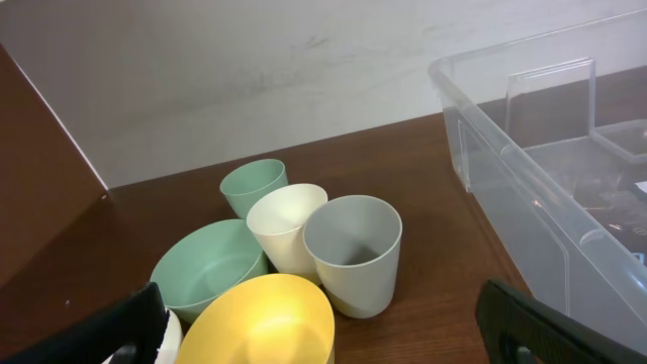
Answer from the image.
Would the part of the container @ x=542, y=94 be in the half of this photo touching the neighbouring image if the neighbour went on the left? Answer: no
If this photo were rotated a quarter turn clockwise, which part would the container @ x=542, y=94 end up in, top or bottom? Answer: bottom
